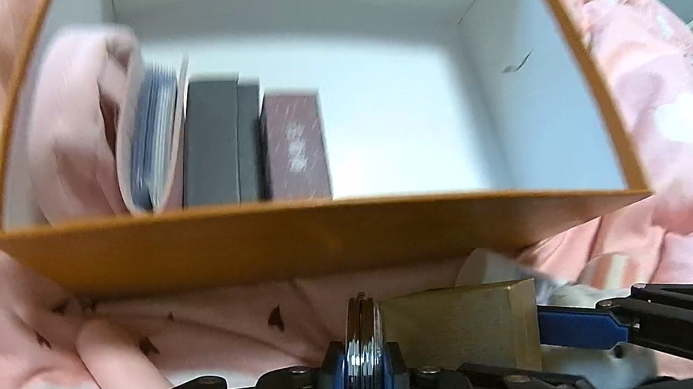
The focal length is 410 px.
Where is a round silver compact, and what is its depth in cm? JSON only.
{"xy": [362, 372], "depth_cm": 13.3}
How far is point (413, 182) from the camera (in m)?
0.272
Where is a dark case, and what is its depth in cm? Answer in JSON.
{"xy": [220, 145], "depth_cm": 15.8}
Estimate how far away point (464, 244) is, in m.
0.223
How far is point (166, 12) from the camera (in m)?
0.241
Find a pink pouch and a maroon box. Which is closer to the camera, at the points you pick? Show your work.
Pink pouch: at (83, 129), depth ≈ 10.3 cm
Maroon box: at (298, 145), depth ≈ 15.6 cm
Comparison: 10.3 < 15.6
Closer: pink pouch
